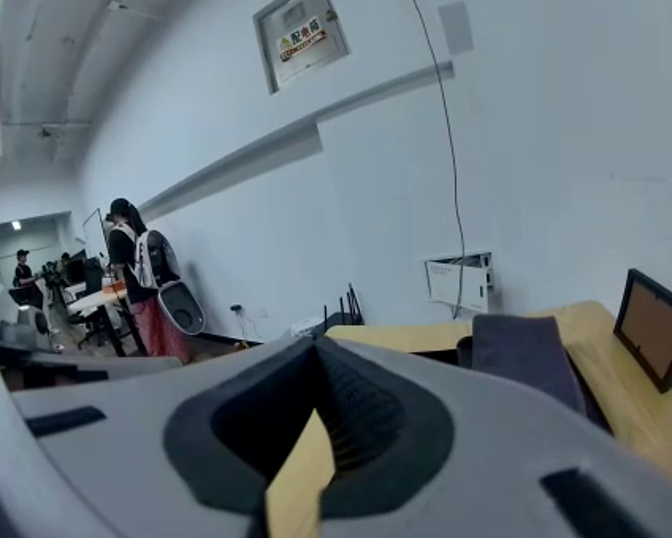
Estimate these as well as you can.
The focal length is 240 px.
true distance the surface at (436, 197) to the surface at (252, 10) (inches):
58
the surface at (219, 234) distance from the surface at (397, 270) (inches):
51
the surface at (397, 270) z distance from camera (inches):
44
lens-to-surface at (219, 234) distance (inches):
65
the surface at (252, 10) depth value (inches):
32
camera range to the surface at (224, 61) (inches):
40
